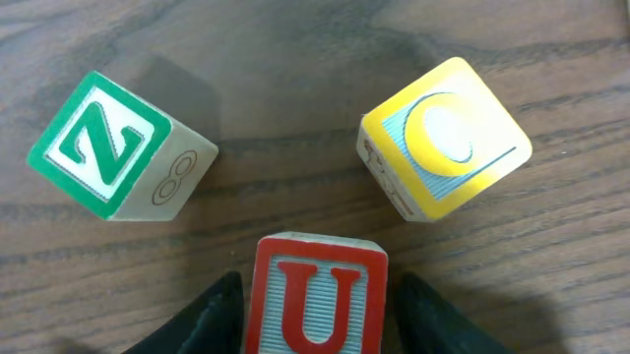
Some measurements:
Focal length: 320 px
Along the viewing direction, how far away is the spot at x=508, y=214 (inches)?
It's roughly 3.9 inches from the lens.

Which is nearer to the camera, would you say: the spot at x=275, y=283 or the spot at x=409, y=25?
The spot at x=275, y=283 sits closer.

Which is at a greater distance from the camera, the spot at x=325, y=45 or the spot at x=284, y=251?
The spot at x=325, y=45.

